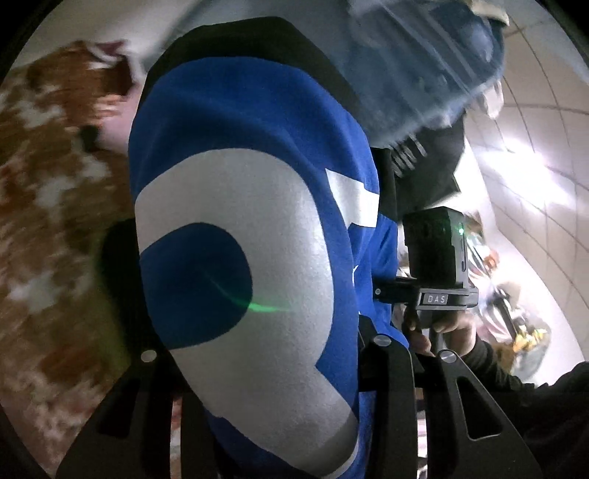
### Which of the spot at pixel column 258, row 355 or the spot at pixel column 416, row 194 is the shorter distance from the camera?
The spot at pixel column 258, row 355.

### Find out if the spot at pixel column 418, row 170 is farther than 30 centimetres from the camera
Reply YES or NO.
YES.

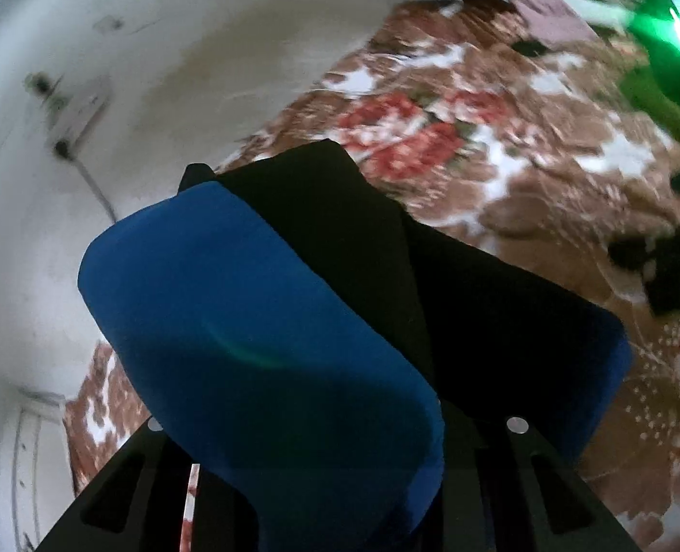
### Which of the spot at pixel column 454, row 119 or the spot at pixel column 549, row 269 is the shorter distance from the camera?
The spot at pixel column 549, row 269.

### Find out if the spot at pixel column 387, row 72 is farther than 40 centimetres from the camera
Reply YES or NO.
YES.

